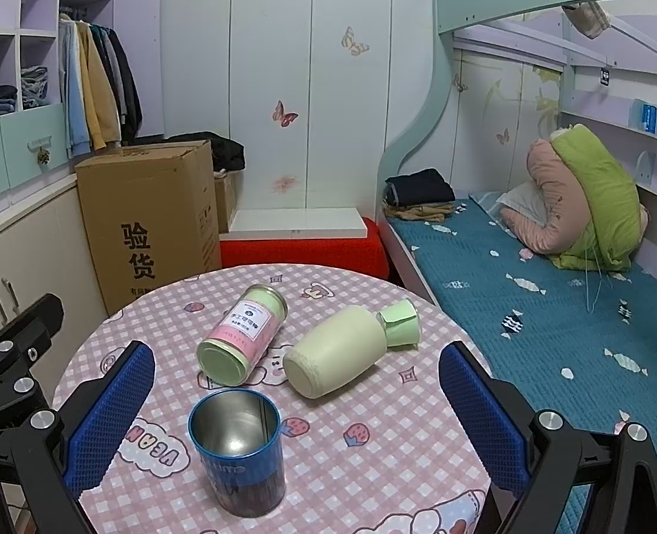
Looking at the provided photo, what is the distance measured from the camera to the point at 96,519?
0.732ft

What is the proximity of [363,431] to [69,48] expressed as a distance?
1.572 metres

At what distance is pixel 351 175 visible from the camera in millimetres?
1907

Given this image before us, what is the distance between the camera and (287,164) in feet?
6.033

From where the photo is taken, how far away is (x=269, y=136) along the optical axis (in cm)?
175.9

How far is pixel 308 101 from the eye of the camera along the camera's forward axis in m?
1.691

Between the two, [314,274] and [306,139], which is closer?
[314,274]

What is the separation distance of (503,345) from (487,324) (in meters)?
0.102

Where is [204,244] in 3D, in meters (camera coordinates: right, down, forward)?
(-0.463, -0.081, 1.289)

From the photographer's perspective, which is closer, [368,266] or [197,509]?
[197,509]

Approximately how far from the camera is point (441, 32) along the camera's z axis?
148.9cm

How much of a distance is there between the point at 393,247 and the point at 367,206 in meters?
0.402

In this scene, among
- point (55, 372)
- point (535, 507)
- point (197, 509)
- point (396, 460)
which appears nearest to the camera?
point (535, 507)

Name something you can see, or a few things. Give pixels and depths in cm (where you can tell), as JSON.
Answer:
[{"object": "blue metal cup", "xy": [241, 451]}, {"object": "pink checked cloth", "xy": [326, 527], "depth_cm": 26.1}, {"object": "pale green bottle", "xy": [349, 349], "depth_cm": 39.7}, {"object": "bunk bed", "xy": [560, 288], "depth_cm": 118.8}, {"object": "pink-and-green tin", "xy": [244, 334], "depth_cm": 40.9}, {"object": "cardboard box", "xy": [147, 223], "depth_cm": 114.0}]

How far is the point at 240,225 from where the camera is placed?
1712mm

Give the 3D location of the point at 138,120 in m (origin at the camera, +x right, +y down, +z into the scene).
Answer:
(-0.933, -0.720, 1.493)

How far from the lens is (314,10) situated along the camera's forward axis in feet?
4.796

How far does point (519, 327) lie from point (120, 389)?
112.5cm
